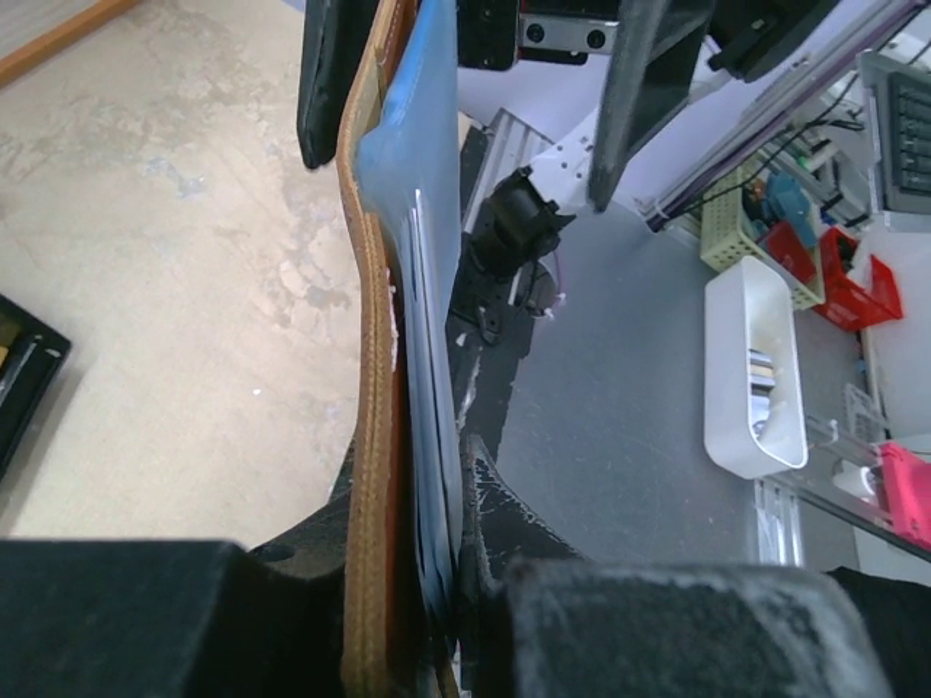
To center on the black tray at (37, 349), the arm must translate left.
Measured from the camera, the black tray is 40.6cm away.
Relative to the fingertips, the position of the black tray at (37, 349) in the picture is higher.
